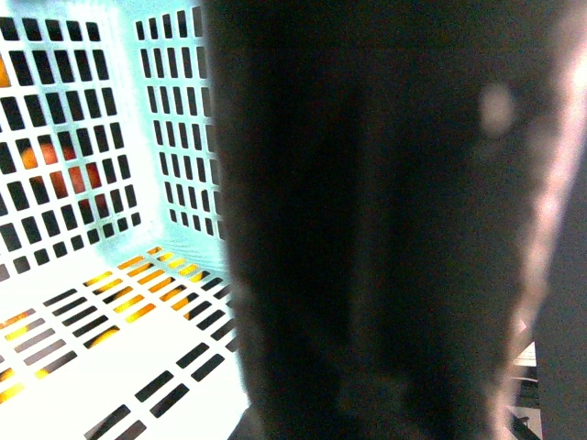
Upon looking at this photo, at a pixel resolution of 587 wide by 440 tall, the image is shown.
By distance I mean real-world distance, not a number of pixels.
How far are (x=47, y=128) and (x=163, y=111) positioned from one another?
3.26 inches

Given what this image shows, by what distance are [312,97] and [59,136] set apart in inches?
10.14

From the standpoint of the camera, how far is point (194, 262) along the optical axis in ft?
1.048

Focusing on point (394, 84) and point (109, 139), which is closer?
point (394, 84)

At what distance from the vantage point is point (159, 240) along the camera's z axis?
343 mm

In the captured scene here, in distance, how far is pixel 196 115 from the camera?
0.283m

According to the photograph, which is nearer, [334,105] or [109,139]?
[334,105]

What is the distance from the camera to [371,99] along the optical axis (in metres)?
0.079

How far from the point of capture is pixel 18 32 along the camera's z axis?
0.236 meters

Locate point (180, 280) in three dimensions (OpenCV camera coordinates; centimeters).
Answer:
(-9.4, 4.7, 30.4)

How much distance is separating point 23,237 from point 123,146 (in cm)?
10.2

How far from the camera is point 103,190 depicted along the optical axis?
0.989 ft

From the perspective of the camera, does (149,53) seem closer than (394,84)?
No

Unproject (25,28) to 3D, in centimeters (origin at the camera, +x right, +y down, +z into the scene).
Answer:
(-17.6, -12.9, 23.9)

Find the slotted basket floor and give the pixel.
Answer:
[102, 358]

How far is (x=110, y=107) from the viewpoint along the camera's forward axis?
11.56 inches

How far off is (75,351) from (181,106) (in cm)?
19.0

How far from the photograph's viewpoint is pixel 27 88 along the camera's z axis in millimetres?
244
